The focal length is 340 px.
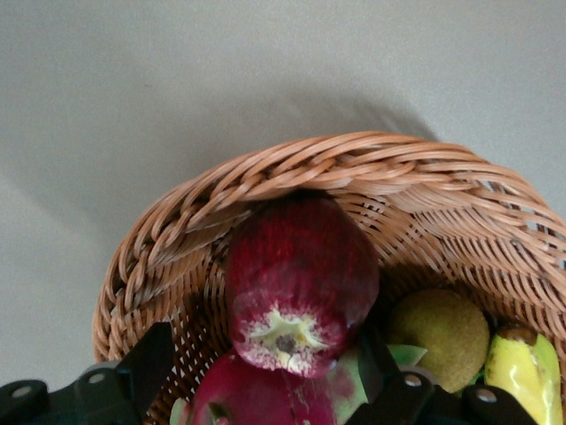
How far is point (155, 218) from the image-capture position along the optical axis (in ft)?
0.43

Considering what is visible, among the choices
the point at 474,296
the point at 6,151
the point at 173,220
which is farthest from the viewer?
the point at 474,296

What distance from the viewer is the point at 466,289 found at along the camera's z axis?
21.1cm

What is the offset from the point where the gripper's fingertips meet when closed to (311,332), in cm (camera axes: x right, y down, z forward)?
(2.0, -2.0, -4.1)

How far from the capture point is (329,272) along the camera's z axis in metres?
0.12

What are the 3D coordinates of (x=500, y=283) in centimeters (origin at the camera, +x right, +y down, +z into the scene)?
(11.6, 3.6, 18.3)

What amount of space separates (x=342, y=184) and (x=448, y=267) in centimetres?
11.4

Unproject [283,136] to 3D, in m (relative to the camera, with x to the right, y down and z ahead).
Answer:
(-0.001, -0.043, 0.187)

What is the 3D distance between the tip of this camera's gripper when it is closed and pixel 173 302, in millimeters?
58

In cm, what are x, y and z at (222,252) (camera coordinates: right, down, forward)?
(-3.7, 2.1, 20.0)

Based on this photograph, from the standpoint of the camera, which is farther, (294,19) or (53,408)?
(294,19)

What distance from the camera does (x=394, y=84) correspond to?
0.18 m

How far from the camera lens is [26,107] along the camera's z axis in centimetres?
18.1

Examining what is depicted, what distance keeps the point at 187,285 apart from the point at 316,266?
0.10m

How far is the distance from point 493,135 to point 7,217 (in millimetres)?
286

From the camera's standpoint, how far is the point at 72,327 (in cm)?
23.7

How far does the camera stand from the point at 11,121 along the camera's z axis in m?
0.18

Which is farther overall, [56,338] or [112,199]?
[56,338]

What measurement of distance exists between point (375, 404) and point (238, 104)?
0.491 ft

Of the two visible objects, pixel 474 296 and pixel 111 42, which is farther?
pixel 474 296

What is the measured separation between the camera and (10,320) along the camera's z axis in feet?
0.77

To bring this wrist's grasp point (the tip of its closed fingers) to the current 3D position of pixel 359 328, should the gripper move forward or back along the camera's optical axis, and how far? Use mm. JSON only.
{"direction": "back", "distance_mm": 27}

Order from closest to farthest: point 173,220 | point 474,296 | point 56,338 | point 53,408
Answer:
1. point 53,408
2. point 173,220
3. point 474,296
4. point 56,338

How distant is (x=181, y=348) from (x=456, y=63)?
8.47 inches

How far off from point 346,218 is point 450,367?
97 millimetres

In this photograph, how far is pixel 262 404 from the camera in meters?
0.15

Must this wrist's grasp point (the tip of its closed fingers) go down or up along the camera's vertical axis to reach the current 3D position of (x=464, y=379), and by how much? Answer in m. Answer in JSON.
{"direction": "down", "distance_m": 0.023}
